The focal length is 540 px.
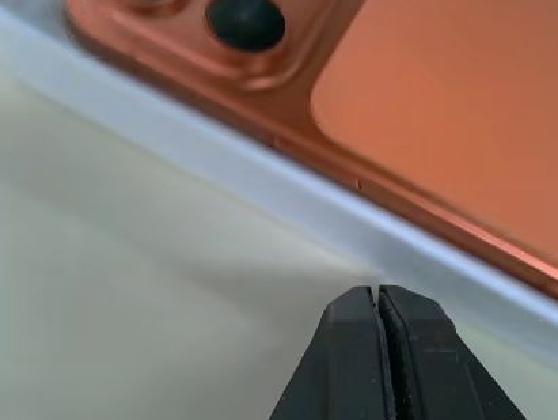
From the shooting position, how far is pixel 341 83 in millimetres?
99

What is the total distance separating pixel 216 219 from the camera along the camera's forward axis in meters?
0.108

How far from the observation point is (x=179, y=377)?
0.309ft

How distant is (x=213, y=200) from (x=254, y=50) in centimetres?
3.1

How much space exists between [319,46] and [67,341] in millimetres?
69

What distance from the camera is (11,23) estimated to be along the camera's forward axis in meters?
0.099

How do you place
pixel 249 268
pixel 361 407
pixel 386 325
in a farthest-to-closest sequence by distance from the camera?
pixel 249 268 > pixel 386 325 > pixel 361 407

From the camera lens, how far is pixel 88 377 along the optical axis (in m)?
0.093

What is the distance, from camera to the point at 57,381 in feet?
0.303

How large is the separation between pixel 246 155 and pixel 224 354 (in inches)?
1.41

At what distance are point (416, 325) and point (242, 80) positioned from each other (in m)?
0.051

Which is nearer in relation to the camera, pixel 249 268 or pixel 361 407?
pixel 361 407

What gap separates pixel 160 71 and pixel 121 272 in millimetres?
37

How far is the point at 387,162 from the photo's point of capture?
0.093 metres

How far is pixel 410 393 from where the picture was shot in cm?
6.2

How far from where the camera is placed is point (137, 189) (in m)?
0.108

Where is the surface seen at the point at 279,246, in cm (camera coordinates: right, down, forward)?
(0.0, 0.7, 10.7)

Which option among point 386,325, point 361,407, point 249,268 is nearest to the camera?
point 361,407

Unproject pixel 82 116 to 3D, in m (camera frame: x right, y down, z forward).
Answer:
(-0.039, -0.018, 0.112)

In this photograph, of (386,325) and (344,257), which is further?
(344,257)

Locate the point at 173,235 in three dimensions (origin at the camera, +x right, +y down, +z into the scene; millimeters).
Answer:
(-20, 5, 105)
